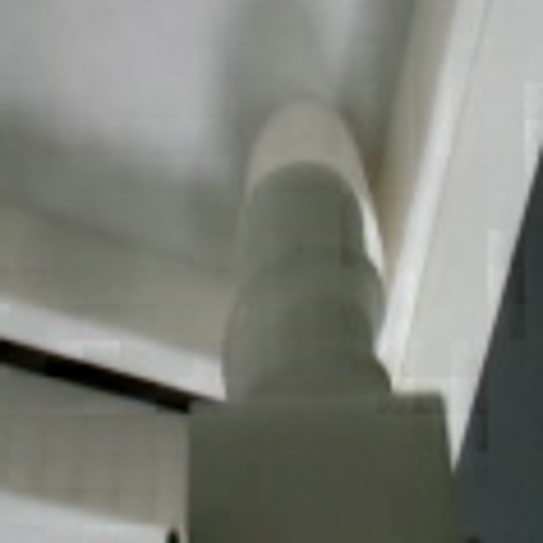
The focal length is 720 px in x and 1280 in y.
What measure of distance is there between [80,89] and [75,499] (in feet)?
0.201

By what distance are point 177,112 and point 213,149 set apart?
11 mm

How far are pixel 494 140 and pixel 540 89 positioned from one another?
0.012 metres

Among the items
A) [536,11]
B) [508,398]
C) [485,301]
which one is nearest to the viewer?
[536,11]

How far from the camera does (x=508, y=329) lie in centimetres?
22.0

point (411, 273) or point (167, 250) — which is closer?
point (411, 273)

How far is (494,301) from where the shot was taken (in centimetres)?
18.0

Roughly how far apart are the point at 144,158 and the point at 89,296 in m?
0.025

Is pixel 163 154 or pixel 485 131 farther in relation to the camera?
pixel 163 154

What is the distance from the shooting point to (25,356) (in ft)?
0.681

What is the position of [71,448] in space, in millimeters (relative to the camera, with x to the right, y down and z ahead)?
(-55, 27, 201)

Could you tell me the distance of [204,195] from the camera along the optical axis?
195 mm

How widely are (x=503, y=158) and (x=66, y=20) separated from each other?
107 mm

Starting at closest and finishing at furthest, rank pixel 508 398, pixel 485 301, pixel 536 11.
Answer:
pixel 536 11
pixel 485 301
pixel 508 398

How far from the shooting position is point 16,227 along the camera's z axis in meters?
0.188

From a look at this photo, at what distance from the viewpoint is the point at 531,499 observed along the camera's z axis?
0.240 m

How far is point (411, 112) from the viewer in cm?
17.7

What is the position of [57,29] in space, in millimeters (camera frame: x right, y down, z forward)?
(-53, -34, 179)

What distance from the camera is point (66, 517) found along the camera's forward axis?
0.194 m

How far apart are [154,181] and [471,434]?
0.362ft

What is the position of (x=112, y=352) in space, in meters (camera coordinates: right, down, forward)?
(-0.039, 0.011, 0.178)

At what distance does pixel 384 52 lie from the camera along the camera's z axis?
18.7cm
